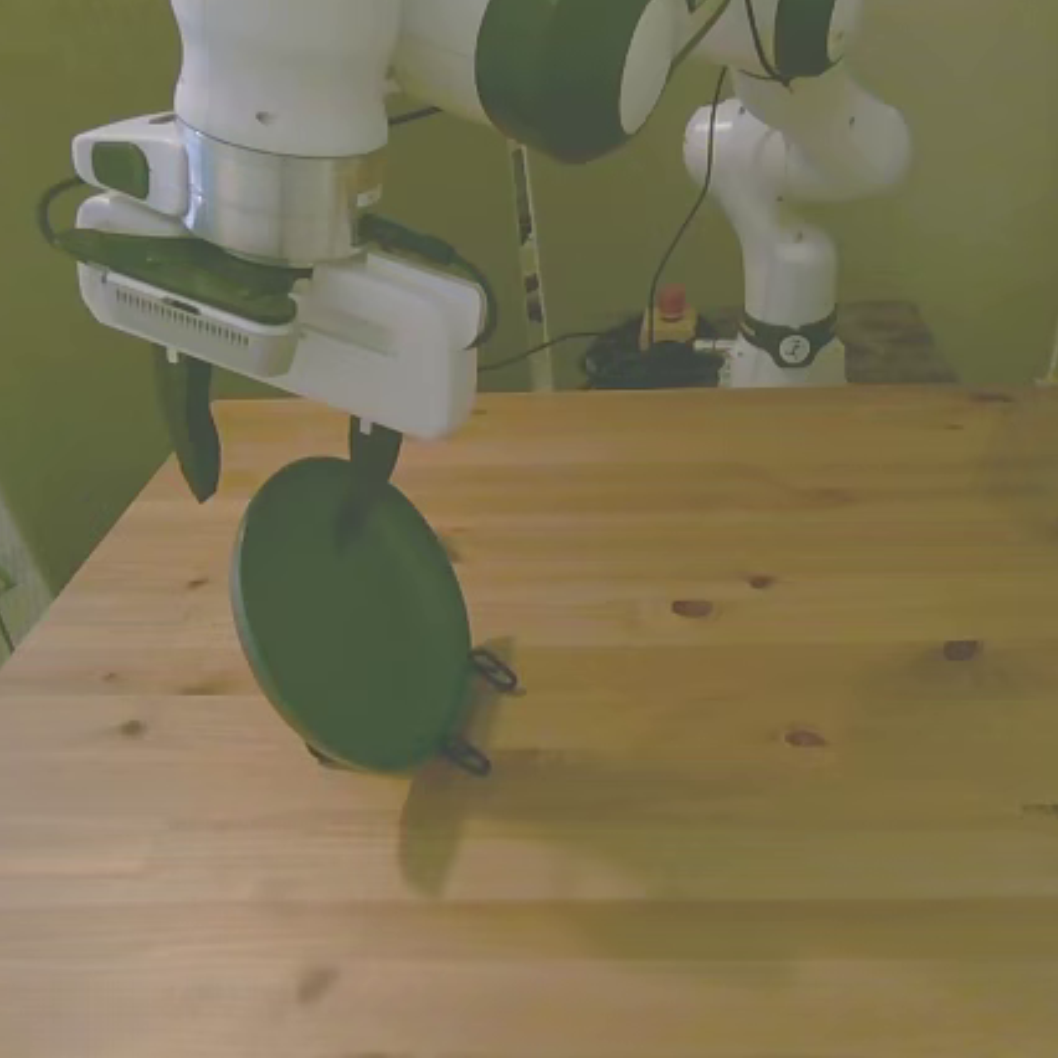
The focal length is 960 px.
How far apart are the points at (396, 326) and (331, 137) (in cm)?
8.3
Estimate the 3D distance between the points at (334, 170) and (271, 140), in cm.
2.7
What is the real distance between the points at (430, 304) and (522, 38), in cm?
11.7
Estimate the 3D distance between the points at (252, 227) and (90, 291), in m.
0.129
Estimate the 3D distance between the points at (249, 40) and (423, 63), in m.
0.085
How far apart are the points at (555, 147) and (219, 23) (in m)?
0.140
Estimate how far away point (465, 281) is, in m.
0.429
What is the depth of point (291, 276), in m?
0.429
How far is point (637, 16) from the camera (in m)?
0.401
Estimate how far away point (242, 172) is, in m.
0.388
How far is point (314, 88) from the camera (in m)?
0.379
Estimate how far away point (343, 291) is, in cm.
43.1
